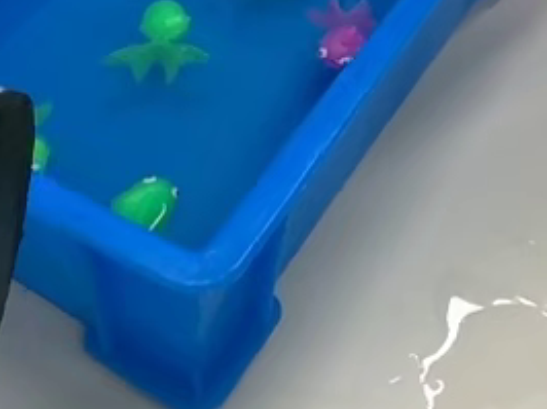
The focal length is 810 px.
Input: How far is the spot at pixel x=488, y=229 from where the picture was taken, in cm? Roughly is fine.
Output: From the lens, the spot at pixel x=488, y=229 is about 27 centimetres away.
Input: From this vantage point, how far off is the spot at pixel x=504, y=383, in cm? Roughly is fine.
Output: From the viewpoint of this photo, the spot at pixel x=504, y=383 is 23 centimetres away.
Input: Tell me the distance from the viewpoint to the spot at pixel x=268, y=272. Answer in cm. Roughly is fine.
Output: From where the picture was taken, the spot at pixel x=268, y=272 is about 21 centimetres away.
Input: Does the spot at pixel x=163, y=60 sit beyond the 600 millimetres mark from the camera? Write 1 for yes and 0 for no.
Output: 0
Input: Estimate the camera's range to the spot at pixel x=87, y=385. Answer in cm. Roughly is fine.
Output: The spot at pixel x=87, y=385 lies at roughly 22 centimetres from the camera.
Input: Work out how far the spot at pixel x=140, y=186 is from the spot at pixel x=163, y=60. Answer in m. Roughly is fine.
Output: The spot at pixel x=140, y=186 and the spot at pixel x=163, y=60 are 0.06 metres apart.
